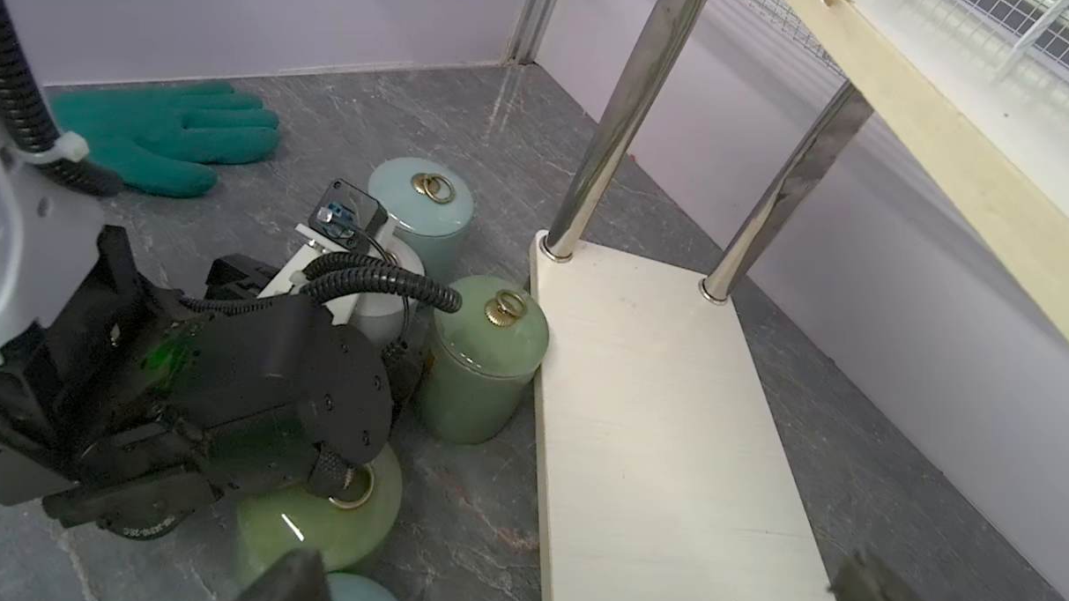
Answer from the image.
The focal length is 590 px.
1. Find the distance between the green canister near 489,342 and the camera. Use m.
0.376 meters.
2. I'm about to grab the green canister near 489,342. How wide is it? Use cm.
6.7 centimeters.
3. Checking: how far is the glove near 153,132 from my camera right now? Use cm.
47.7 centimeters.
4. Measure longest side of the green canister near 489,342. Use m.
0.110 meters.
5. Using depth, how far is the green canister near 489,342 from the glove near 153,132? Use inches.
13.2 inches.
